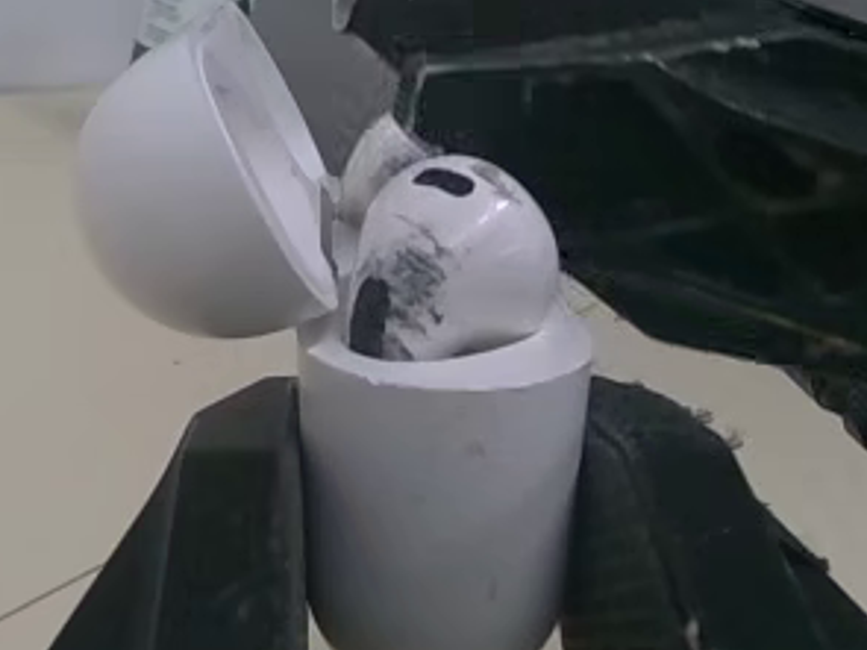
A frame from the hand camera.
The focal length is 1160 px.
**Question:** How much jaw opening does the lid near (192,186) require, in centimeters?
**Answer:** 1.8 centimeters

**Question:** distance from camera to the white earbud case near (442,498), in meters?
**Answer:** 0.074 meters

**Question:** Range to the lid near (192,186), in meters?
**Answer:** 0.073 meters

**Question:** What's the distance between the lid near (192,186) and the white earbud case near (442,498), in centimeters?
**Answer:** 2.5 centimeters

